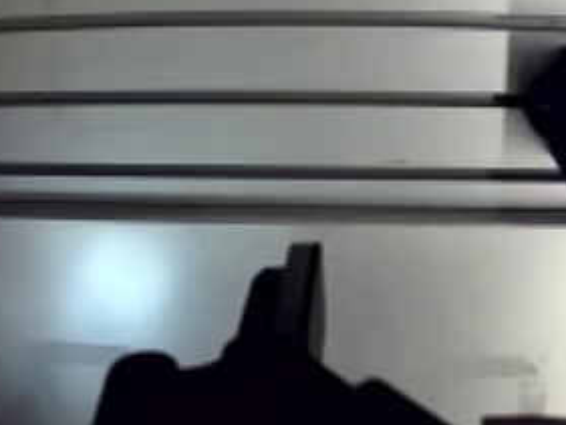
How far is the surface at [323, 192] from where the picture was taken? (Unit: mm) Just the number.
497
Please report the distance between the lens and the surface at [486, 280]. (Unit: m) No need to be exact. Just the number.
0.51
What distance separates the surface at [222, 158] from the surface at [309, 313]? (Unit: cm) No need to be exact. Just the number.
35
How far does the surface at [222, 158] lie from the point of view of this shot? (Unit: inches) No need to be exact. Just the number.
19
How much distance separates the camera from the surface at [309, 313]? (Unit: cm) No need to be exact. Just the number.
14
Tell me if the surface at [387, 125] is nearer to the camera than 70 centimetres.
Yes.
